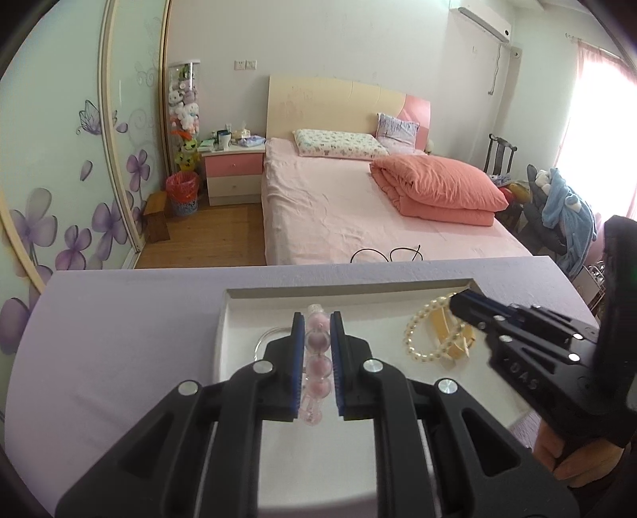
**Depth of the spot at pixel (287, 169) from the viewer?**
4.4 feet

**Of the two, the spot at pixel (138, 283) and the spot at pixel (521, 212), which is closest to the camera?**
The spot at pixel (138, 283)

**Looking at this photo, what's the depth of the spot at pixel (211, 72)?**
4.4 feet

